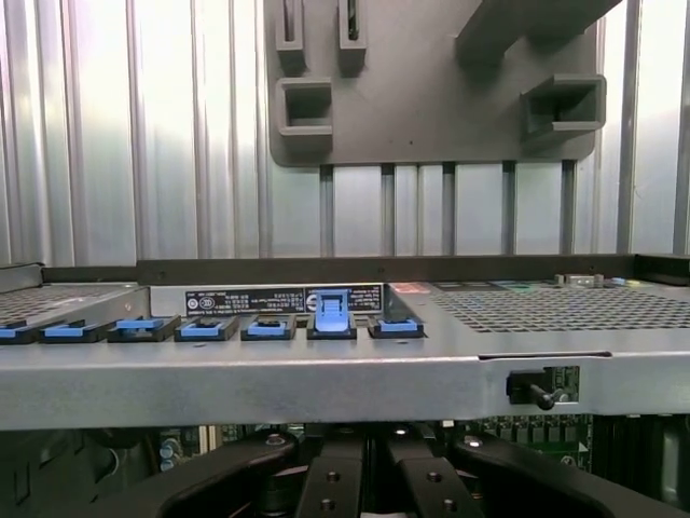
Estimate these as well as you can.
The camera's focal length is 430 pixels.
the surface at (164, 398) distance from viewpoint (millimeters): 108
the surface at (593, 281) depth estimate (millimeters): 253
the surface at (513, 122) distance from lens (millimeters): 269
